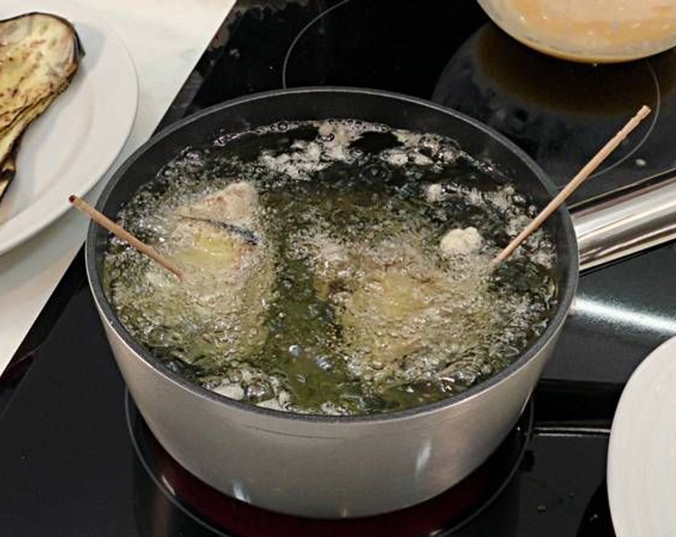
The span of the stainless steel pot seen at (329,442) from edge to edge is 17.9 cm.
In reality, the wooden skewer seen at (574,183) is 0.3 cm wide.
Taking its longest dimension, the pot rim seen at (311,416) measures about 19.9 cm.
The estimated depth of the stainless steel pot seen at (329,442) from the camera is 60.3 cm.
